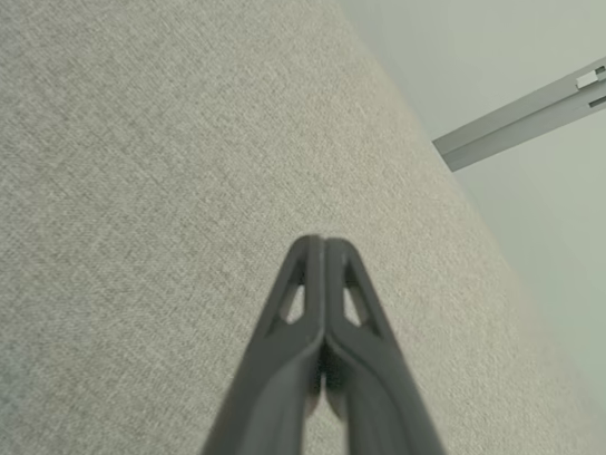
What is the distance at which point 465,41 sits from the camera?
680mm

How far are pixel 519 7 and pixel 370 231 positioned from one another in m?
0.502

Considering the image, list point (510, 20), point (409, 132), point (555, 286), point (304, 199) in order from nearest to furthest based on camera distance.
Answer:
point (304, 199) < point (409, 132) < point (510, 20) < point (555, 286)

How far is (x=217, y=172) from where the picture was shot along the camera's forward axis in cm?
19.6

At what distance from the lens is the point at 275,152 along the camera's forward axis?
0.230 meters

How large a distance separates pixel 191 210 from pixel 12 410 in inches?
3.14

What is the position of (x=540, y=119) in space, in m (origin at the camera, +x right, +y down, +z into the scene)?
(0.314, -0.142, 0.711)

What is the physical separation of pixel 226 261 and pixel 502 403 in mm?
227

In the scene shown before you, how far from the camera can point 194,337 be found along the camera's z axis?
0.167 m

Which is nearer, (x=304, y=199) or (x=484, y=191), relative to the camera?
(x=304, y=199)

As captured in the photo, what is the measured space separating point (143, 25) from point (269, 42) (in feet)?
0.259

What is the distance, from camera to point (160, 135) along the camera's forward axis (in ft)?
0.591

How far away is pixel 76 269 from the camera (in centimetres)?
14.5

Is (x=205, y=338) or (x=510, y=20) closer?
(x=205, y=338)

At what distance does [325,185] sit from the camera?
256 millimetres

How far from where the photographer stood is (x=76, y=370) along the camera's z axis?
138 millimetres

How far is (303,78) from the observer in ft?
0.893

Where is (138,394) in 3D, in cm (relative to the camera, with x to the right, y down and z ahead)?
(-4.5, 4.6, 14.9)

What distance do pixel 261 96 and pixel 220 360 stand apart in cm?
11.9

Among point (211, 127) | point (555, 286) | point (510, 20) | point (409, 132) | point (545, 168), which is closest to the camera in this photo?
point (211, 127)

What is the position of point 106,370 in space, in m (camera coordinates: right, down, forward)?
(-0.052, 0.038, 0.144)

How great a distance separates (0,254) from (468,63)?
0.670 m
